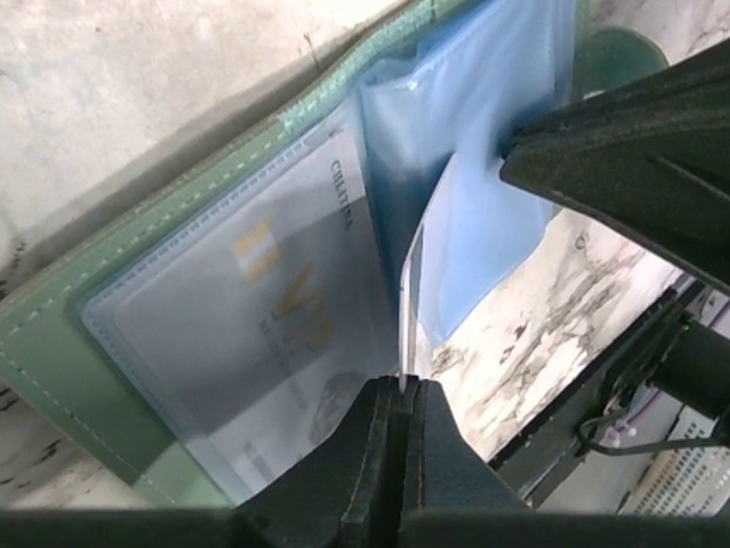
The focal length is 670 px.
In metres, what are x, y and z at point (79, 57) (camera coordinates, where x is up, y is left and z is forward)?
(0.029, 0.038, 0.096)

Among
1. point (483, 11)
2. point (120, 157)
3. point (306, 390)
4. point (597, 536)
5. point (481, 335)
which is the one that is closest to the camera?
point (597, 536)

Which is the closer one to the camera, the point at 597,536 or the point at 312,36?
the point at 597,536

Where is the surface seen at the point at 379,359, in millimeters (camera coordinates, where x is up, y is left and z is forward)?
(-23, -4, 181)

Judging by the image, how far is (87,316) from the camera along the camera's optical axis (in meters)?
0.105

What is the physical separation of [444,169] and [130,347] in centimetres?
7.6

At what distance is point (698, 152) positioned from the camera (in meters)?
0.156

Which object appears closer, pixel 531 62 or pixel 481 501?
pixel 481 501

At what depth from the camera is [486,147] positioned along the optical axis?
0.544ft

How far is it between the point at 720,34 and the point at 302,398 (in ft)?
0.806

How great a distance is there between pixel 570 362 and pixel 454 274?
0.208 meters

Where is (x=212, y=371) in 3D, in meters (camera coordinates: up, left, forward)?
(-0.019, 0.029, 0.131)

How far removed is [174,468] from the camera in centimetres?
14.0

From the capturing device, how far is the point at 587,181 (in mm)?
169

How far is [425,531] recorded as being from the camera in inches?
1.28

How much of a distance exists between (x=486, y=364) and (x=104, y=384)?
176mm

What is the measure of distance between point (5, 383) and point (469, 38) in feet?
0.343

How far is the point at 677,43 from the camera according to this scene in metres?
0.248

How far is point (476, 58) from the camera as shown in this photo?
5.65 inches

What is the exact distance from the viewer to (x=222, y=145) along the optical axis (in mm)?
120

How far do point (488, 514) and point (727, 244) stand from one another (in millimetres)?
170

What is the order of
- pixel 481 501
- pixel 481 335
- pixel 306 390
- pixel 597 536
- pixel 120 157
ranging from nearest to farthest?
pixel 597 536 < pixel 481 501 < pixel 120 157 < pixel 306 390 < pixel 481 335

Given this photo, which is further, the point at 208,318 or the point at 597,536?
the point at 208,318
